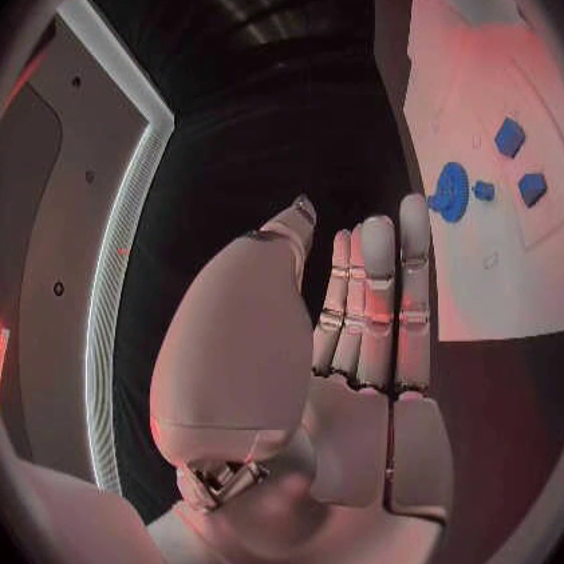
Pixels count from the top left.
The point at 154,306 sits 1.063 m from the camera.
Along the camera's viewing axis, the point at 162,107 is 1.224 m out.
Measured in 3D, the distance from the point at 239,122 to the point at 240,148 is 0.207 m.
From the lens, the point at 438,324 is about 0.189 m away.
Between the point at 239,71 and the point at 162,107, the distance is 0.915 m.
The point at 239,122 sits 0.960 m from the camera.
The straight-line distance between the point at 154,306 and the point at 438,324 is 1.394 m.
The distance from the camera to the point at 239,71 comes out to 0.943 m.
